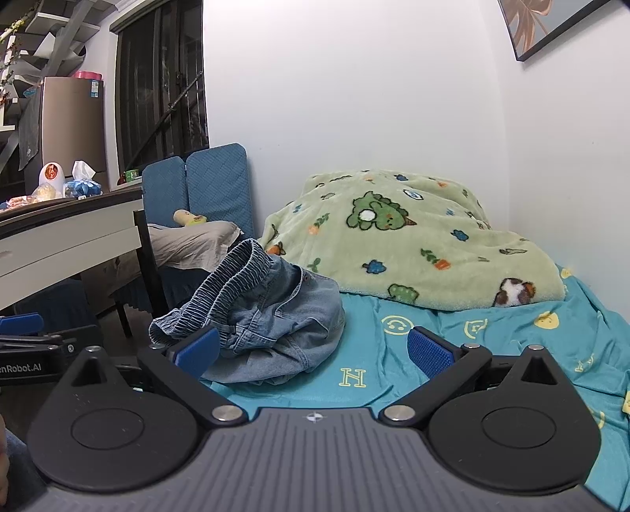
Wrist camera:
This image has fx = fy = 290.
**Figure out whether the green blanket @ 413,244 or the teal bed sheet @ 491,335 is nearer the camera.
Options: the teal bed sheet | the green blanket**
the teal bed sheet

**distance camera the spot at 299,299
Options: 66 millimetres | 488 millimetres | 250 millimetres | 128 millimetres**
488 millimetres

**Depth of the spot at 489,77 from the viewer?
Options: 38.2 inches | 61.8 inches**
38.2 inches

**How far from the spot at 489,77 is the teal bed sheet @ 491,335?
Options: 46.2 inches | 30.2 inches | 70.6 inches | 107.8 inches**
46.2 inches

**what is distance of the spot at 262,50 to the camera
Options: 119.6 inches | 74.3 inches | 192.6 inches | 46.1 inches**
46.1 inches

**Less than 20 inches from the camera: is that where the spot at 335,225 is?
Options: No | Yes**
No

